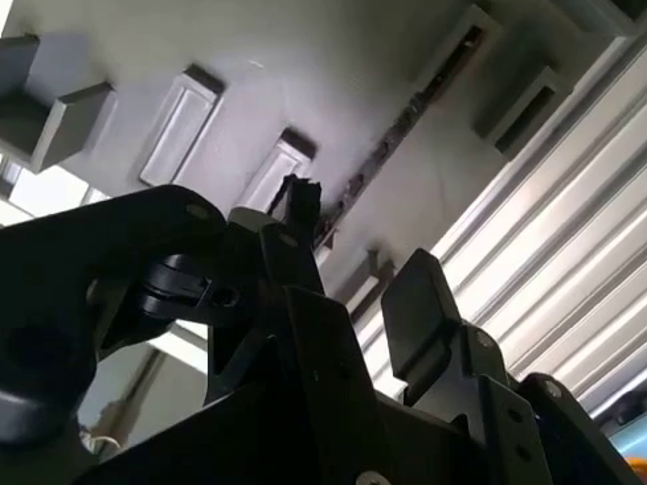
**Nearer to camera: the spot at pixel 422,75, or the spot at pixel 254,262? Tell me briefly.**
The closer one is the spot at pixel 254,262.

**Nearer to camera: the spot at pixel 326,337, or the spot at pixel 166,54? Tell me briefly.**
The closer one is the spot at pixel 326,337.

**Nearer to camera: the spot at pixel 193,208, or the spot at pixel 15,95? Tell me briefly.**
The closer one is the spot at pixel 193,208.

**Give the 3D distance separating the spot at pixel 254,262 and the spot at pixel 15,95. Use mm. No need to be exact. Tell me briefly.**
roughly 179 mm

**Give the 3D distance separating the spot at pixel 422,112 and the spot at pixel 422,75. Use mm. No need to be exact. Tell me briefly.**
They're about 14 mm apart.

